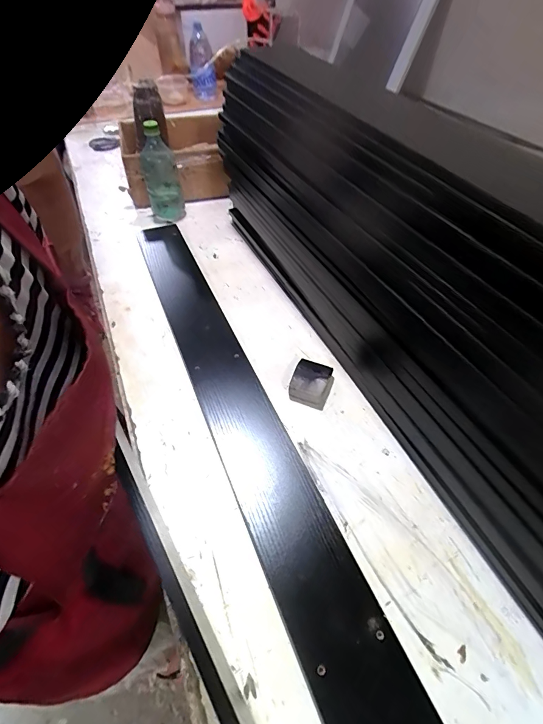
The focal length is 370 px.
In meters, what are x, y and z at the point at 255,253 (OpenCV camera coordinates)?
(-0.034, -0.240, 0.828)

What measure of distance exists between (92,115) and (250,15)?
30.72 inches

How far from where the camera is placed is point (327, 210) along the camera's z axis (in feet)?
1.66

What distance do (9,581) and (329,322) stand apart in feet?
1.65

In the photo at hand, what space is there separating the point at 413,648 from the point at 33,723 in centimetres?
116.6

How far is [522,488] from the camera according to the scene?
359mm

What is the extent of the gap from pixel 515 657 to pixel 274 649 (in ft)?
0.81

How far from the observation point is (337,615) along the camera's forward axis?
38.9cm

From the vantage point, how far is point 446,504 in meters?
0.48

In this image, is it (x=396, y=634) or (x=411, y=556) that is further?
(x=411, y=556)

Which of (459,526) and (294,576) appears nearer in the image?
(294,576)

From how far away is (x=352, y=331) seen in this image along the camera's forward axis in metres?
0.56

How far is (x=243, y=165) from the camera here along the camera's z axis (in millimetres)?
717

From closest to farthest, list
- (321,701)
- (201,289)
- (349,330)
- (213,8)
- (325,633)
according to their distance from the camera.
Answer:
(321,701), (325,633), (349,330), (201,289), (213,8)

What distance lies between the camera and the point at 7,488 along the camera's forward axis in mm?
209

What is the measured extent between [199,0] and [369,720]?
2.32 m

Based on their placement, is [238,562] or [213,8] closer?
[238,562]

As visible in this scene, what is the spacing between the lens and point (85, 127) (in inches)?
55.84

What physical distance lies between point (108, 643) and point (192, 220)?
852 mm

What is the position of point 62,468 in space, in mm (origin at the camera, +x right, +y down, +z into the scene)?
(-142, 73, 255)

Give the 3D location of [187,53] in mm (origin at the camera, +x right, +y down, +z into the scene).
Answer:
(-384, -1405, 1706)

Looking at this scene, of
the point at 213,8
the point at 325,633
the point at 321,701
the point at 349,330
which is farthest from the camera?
the point at 213,8

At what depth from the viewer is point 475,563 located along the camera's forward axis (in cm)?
43.5
